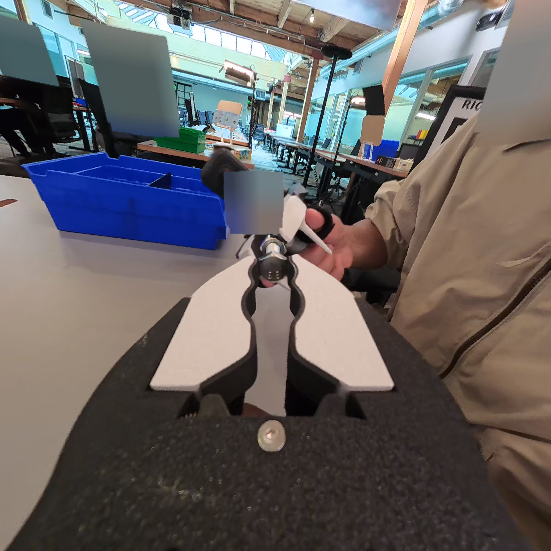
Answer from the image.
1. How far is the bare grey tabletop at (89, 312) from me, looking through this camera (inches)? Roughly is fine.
10 inches
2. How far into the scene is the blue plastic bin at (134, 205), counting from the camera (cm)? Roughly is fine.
37 centimeters
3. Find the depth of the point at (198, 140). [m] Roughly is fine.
1.53 meters
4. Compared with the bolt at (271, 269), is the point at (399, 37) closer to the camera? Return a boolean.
false
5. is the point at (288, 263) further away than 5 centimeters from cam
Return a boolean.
true
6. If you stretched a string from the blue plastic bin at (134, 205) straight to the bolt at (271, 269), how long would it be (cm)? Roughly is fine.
34 centimeters
